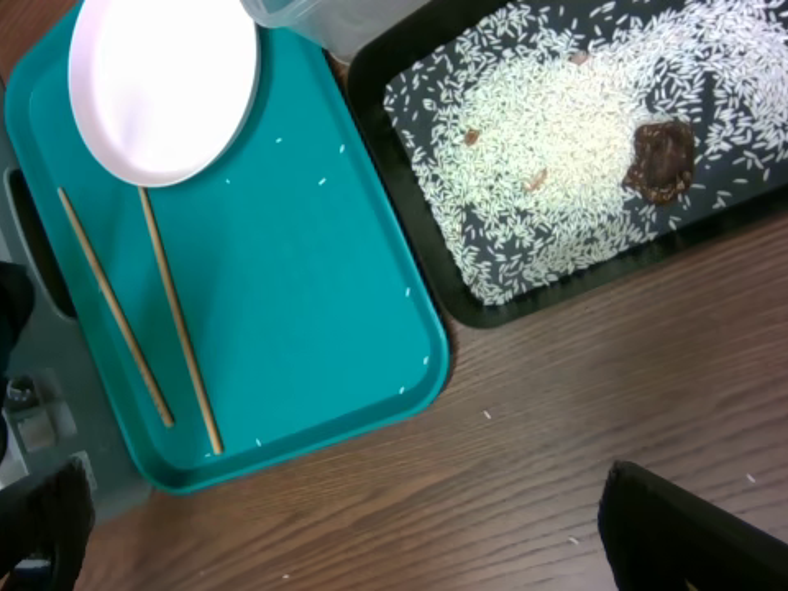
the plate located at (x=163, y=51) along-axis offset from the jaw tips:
0.392 m
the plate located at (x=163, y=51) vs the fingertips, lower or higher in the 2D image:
Higher
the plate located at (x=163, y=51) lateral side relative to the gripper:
Left
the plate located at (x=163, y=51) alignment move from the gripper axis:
0.146 m to the left, then 0.071 m up
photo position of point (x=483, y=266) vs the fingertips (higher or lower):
Higher
